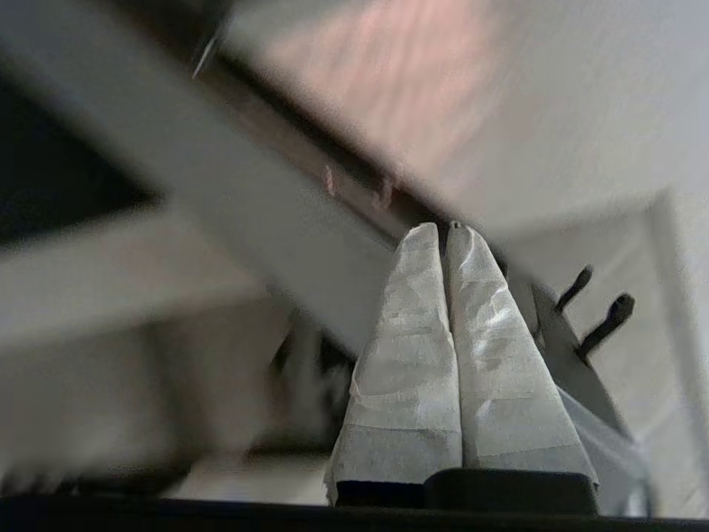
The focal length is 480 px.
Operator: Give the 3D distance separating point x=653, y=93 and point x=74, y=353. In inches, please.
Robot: 24.9
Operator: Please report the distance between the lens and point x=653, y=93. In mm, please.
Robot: 353
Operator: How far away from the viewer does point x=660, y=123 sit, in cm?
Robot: 35.4
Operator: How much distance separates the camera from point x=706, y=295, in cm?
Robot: 35.9
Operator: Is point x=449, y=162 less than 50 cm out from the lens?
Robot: Yes.
